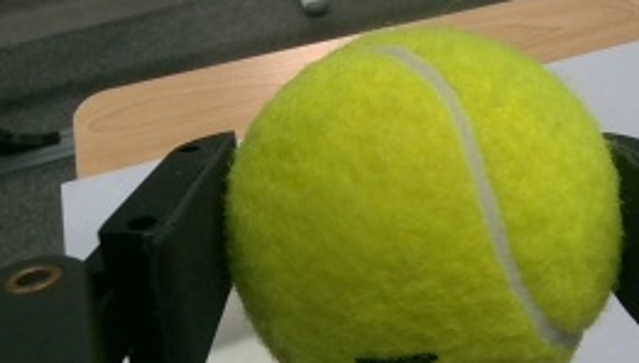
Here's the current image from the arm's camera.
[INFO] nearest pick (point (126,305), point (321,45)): Point (126,305).
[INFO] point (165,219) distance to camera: 7.6 cm.
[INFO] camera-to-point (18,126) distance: 133.8 cm.
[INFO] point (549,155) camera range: 6.1 cm.
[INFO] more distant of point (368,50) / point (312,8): Point (312,8).
